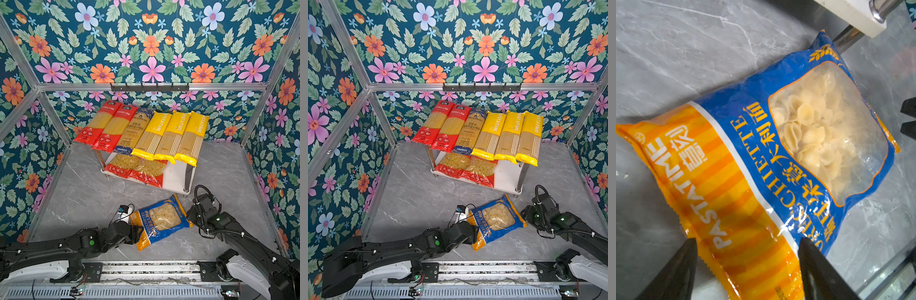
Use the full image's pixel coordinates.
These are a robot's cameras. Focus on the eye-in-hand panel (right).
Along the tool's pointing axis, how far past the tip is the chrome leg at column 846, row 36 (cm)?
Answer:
22 cm
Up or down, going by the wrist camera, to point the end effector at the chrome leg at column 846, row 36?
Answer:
Up
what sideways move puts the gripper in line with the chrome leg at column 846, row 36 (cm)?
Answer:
14 cm right
